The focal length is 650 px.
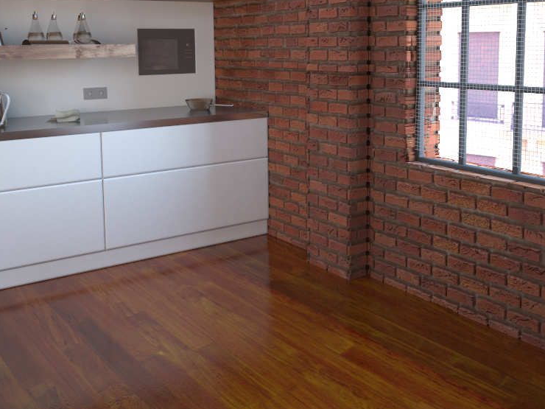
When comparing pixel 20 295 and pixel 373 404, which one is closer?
pixel 373 404

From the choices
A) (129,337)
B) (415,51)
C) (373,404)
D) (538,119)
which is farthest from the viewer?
(538,119)

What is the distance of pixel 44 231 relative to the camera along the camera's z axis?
3.68m

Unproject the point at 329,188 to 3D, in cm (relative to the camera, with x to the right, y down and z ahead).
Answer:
(33, -9, 373)

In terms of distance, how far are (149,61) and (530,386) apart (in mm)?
3204

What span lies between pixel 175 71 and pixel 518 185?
2.72 m

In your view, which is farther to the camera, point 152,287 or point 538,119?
point 538,119

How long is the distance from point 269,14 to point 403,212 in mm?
1661

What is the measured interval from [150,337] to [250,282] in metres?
0.79

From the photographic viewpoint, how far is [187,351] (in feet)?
9.60

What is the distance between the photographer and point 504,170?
10.4 ft

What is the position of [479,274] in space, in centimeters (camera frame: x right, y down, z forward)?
(97, 32, 312)

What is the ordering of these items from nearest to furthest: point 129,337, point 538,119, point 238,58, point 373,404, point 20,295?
1. point 373,404
2. point 129,337
3. point 20,295
4. point 238,58
5. point 538,119

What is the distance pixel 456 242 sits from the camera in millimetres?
3217

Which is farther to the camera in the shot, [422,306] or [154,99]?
[154,99]

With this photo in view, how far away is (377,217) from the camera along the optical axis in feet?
12.0

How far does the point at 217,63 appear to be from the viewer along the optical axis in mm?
4846

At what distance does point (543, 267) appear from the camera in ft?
9.34

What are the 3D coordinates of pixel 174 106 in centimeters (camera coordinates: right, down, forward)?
(-72, -72, 472)

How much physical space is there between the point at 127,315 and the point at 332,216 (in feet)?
4.08

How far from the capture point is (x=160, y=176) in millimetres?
4015

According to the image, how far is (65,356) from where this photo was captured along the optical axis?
2.89 metres

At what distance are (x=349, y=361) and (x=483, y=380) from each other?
0.53 metres
